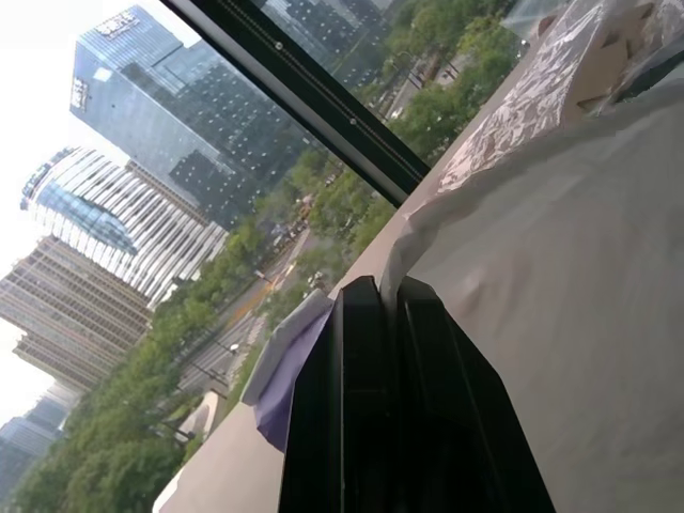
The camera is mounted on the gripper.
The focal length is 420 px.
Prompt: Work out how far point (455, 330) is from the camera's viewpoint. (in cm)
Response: 7.0 centimetres.

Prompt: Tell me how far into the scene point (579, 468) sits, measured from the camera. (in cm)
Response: 11.5 centimetres.

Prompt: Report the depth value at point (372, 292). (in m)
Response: 0.083 metres.

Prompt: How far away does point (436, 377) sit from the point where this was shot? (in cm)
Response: 6.8 centimetres.

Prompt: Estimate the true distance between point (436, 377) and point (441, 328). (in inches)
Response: 0.3 inches.

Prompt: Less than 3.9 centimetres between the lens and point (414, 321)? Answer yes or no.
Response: No.

